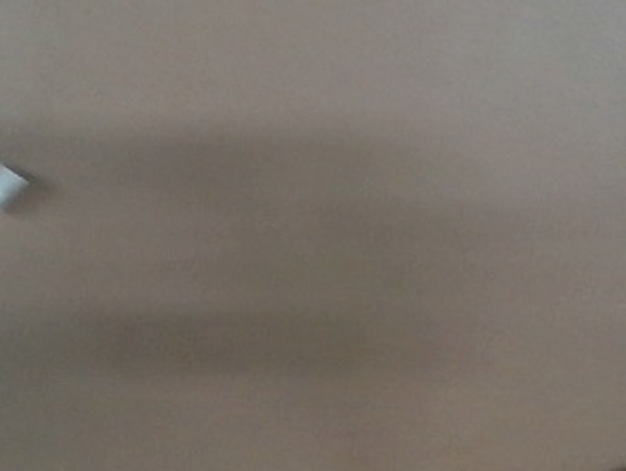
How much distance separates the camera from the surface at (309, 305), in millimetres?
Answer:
408 millimetres
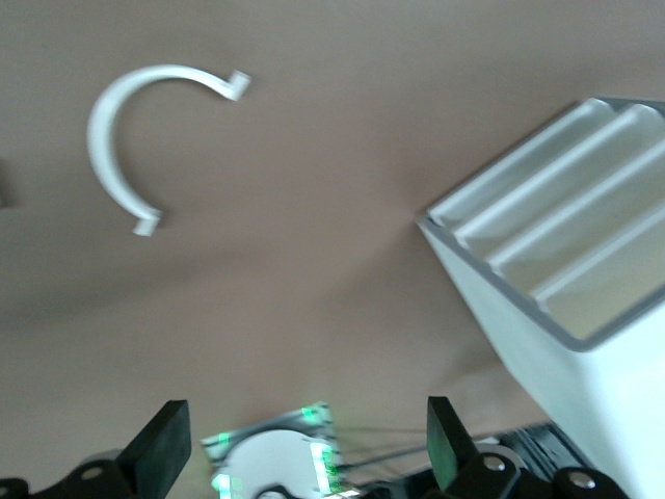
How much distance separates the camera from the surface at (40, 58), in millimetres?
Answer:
360 millimetres
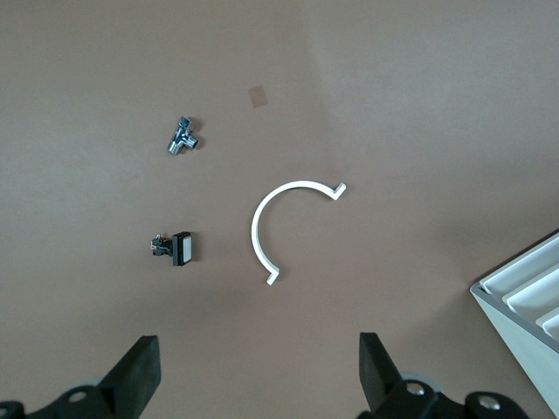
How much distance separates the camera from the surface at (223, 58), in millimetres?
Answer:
518 millimetres
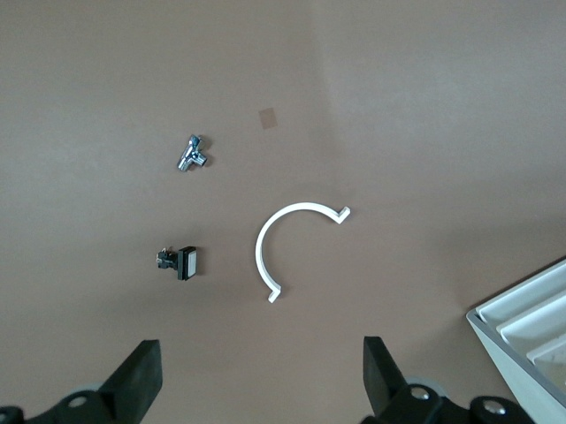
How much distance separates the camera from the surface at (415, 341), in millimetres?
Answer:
588 millimetres
